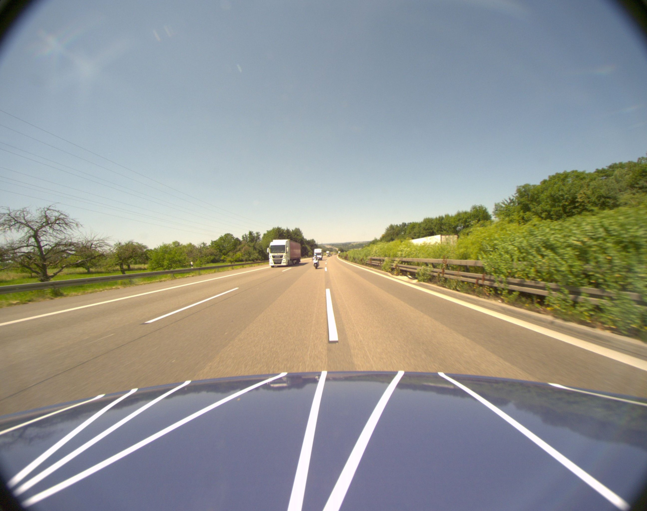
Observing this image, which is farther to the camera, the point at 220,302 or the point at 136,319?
the point at 220,302

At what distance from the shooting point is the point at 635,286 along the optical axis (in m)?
3.53

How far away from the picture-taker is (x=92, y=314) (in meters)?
7.44

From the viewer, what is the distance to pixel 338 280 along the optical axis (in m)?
14.7

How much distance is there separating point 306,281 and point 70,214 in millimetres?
30218

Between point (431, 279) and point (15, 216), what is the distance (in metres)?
37.4

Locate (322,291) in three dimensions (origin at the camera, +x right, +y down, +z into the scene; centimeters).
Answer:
(-9, 152, 1046)

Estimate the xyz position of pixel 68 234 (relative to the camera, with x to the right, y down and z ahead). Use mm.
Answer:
(-29609, -2679, 26248)

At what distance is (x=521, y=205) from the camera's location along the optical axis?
3998 centimetres

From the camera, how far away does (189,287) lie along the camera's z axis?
44.7 ft

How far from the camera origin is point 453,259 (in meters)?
9.96

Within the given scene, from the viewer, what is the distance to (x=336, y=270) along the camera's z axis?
76.8ft

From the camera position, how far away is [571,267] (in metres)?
4.48

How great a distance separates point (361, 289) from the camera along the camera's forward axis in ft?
35.6

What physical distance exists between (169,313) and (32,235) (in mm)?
33303

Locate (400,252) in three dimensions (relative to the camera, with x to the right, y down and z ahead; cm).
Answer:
(512, -39, 1540)

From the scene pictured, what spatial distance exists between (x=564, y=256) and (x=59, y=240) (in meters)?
42.0

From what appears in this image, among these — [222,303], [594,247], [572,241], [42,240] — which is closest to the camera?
[594,247]

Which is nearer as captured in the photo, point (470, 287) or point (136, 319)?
point (136, 319)

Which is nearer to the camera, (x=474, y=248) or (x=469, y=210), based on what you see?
(x=474, y=248)

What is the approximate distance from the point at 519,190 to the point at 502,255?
40736 millimetres

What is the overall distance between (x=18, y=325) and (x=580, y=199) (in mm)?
46962

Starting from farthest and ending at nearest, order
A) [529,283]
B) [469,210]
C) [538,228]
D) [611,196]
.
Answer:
[469,210] > [611,196] > [538,228] > [529,283]
